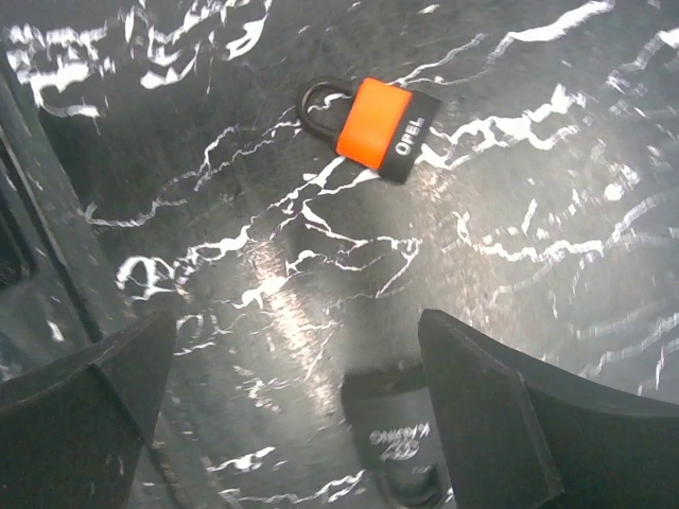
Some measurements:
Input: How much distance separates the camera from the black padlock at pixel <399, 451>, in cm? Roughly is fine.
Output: 25 cm, roughly.
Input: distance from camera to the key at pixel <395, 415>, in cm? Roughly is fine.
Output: Somewhere near 25 cm.
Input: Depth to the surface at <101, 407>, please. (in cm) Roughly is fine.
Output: Its depth is about 9 cm.
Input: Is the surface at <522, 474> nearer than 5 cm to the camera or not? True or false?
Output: false
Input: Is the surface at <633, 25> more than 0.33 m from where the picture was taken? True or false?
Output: false
